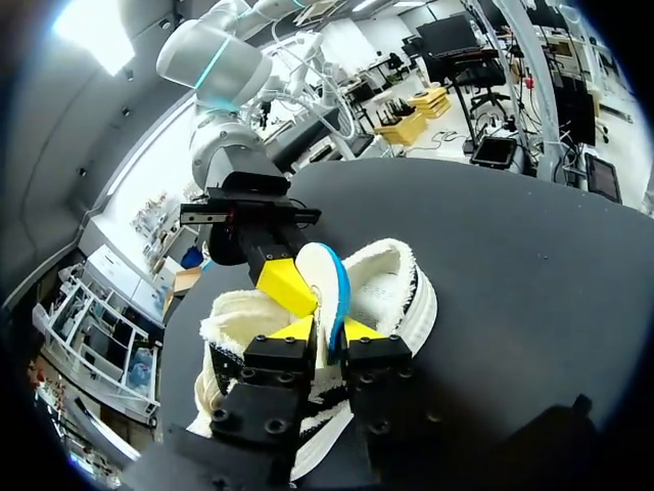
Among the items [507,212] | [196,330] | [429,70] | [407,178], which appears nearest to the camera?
[507,212]

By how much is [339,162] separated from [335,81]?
140.9 centimetres

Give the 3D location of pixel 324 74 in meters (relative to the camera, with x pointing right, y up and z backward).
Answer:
(-0.035, 1.242, -1.264)

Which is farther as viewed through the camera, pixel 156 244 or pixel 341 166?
pixel 156 244

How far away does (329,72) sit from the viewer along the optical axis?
4.102ft

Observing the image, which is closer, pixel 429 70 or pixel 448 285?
pixel 448 285

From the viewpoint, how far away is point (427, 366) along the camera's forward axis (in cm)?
11.8

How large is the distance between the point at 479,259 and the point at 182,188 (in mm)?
4752

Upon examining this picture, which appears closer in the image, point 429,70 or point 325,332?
point 325,332

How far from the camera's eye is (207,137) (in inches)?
7.71

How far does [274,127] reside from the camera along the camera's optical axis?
11.194 feet

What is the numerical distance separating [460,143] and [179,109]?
4.645 metres

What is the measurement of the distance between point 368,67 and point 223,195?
19.379 feet

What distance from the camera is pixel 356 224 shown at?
0.267 m

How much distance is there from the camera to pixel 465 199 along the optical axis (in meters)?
0.187

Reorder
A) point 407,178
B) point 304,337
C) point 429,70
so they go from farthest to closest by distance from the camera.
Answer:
point 429,70 → point 407,178 → point 304,337

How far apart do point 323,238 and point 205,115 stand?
0.243 meters

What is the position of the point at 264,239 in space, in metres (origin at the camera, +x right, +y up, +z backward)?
(-0.045, 0.001, -0.145)

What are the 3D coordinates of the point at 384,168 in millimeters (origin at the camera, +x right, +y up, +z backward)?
(87, 113, -318)

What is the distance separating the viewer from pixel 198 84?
18.8 centimetres

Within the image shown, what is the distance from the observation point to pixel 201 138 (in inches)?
7.94

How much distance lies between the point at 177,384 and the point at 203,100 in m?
0.487

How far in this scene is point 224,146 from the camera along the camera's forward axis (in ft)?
0.640
